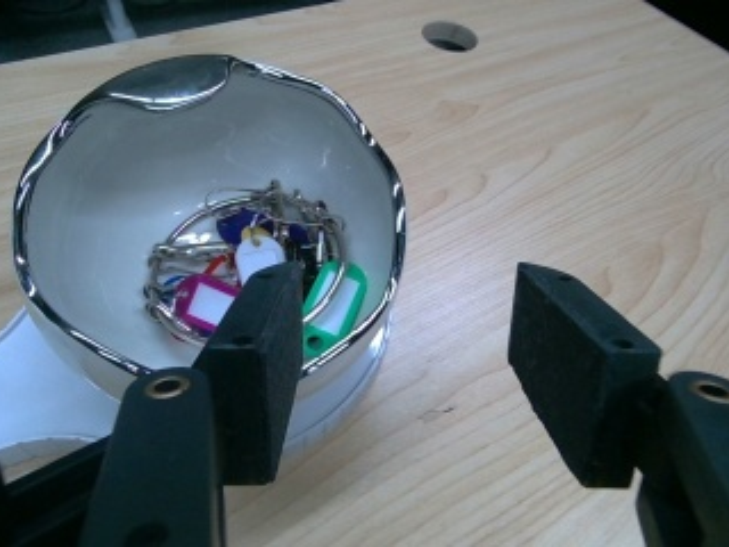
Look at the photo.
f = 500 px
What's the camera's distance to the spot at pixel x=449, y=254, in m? 0.287 meters.
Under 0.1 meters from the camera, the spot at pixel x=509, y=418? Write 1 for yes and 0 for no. 0
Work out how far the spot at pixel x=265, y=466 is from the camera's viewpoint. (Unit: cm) 7.9 centimeters.
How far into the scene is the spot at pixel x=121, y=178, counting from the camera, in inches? 8.1 inches.
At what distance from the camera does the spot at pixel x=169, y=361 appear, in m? 0.205 meters.
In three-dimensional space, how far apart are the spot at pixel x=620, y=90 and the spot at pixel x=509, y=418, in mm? 322 millimeters.
